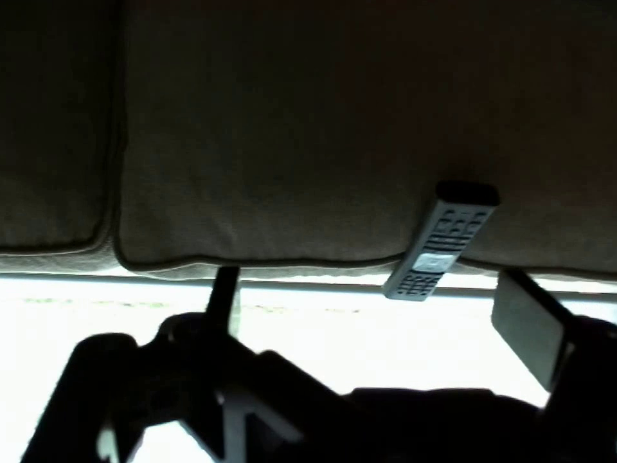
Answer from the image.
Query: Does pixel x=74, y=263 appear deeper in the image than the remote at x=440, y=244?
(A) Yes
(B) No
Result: (A)
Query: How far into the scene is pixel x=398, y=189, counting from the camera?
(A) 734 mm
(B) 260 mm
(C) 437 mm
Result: (C)
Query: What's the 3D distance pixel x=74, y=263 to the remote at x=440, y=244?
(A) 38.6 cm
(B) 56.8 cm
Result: (A)
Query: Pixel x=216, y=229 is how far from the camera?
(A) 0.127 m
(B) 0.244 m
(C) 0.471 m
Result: (C)
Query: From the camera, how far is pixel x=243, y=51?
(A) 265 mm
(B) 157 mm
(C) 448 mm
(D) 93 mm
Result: (C)
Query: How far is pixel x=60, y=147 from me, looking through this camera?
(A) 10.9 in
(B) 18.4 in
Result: (B)
